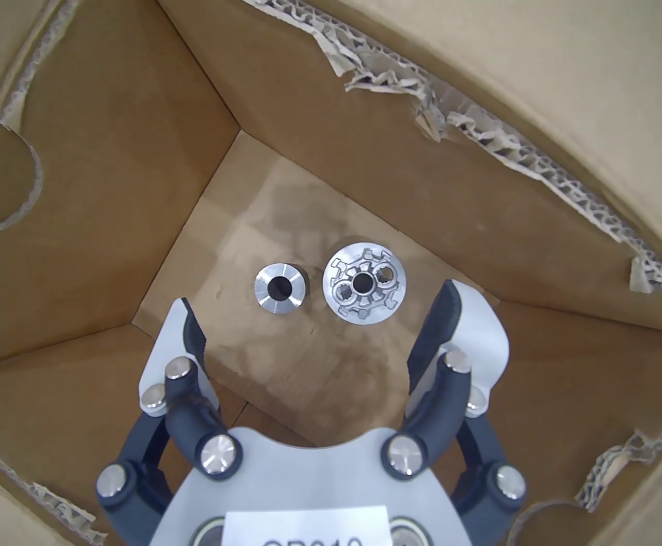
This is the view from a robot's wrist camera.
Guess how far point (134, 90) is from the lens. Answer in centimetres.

Approximately 12.3 cm.

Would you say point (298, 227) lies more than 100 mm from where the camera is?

Yes

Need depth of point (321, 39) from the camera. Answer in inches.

I'd say 3.0 in.

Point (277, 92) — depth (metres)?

About 0.122 m.

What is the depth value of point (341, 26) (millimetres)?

The camera is 74 mm from point (341, 26).

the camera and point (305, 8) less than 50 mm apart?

No

